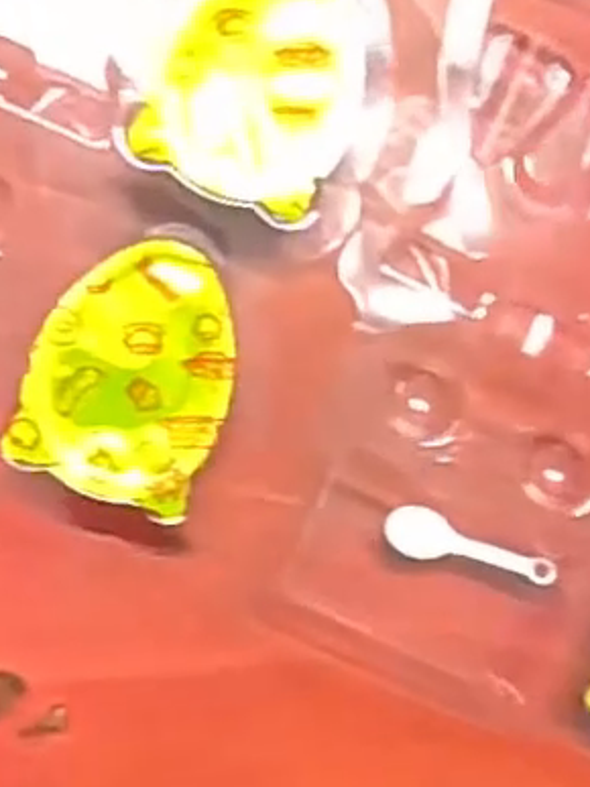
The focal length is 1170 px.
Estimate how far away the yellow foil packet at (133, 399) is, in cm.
24.1
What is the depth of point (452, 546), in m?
0.25
